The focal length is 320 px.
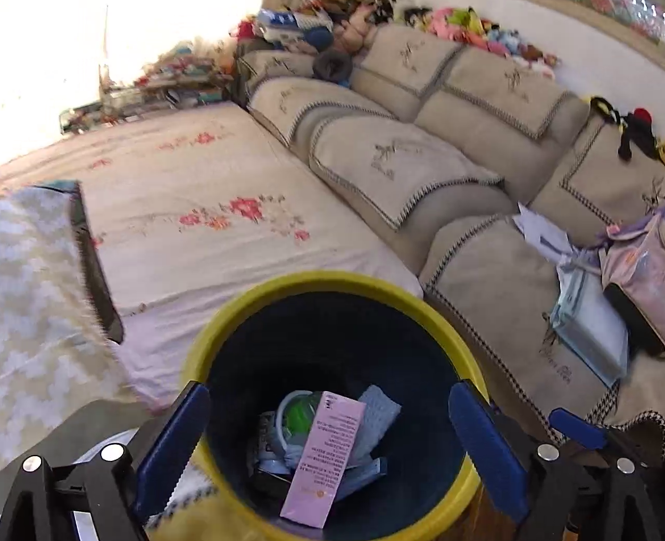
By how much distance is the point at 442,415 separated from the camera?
24.8 cm

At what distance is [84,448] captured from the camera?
0.103 metres

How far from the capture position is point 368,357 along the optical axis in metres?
0.310

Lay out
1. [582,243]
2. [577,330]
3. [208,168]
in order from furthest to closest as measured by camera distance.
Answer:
[208,168] → [582,243] → [577,330]

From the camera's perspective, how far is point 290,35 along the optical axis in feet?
5.393

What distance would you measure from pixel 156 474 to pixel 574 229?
51.55 inches

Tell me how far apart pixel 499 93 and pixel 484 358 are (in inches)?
44.62

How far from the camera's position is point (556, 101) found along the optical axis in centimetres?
94.4

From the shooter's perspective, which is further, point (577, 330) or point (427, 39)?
point (427, 39)

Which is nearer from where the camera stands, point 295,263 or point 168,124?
point 295,263

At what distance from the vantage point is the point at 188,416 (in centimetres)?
8.8

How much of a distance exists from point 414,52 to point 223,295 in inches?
62.86

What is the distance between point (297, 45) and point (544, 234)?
178.7 centimetres

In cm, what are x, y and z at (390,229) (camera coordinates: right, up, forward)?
(18.4, 13.2, 99.4)

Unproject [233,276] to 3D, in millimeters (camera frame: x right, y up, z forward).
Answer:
(-281, -14, 876)

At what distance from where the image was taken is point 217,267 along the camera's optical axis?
2.916 ft

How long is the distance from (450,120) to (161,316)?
55.49 inches

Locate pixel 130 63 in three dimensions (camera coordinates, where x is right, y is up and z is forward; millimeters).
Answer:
(-1468, 1588, 1648)

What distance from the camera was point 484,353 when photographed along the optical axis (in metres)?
0.779

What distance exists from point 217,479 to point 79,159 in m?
1.848

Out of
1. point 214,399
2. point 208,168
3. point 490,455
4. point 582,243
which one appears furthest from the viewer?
point 208,168

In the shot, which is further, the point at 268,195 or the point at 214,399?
the point at 268,195

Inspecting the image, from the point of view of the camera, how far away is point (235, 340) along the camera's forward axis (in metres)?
0.236
